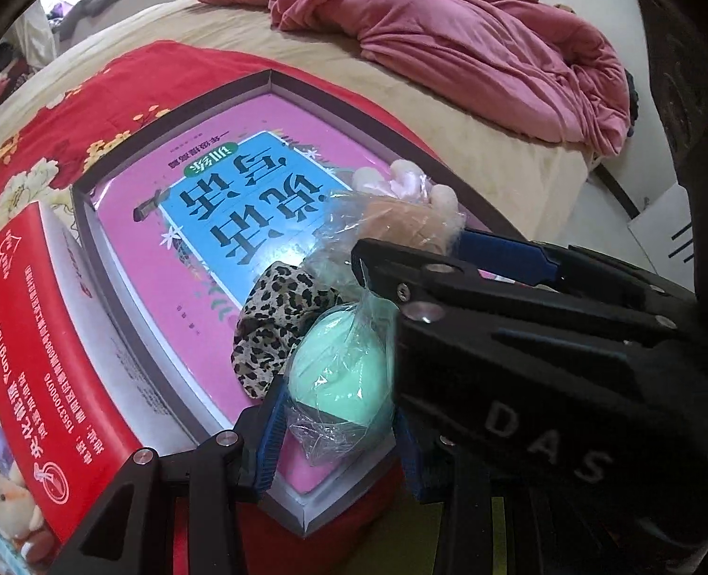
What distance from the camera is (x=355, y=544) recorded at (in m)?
0.125

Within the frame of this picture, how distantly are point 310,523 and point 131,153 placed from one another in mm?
302

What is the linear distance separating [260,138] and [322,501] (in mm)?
264

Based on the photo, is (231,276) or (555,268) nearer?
(555,268)

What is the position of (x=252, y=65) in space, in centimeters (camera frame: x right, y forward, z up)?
(-12.8, 28.1, 29.5)

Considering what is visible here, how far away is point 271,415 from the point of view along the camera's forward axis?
0.278ft

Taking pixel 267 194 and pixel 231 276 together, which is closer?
pixel 231 276

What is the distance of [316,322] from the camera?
113 millimetres

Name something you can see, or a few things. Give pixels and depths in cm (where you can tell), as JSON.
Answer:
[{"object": "red box", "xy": [32, 343]}, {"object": "pink box lid tray", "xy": [272, 79], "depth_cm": 23.9}, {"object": "leopard-print scrunchie", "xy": [272, 324], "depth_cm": 13.2}]

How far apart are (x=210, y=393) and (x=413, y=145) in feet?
0.715

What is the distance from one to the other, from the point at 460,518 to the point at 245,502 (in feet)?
0.182

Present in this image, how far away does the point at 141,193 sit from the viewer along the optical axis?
0.180m

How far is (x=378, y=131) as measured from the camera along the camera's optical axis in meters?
0.214

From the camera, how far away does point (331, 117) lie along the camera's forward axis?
0.765ft

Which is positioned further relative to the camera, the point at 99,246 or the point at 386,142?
the point at 386,142

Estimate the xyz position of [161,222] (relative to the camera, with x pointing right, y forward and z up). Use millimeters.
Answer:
(-139, 174, 49)

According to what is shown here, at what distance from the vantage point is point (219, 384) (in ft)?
0.464

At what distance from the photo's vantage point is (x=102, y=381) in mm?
71
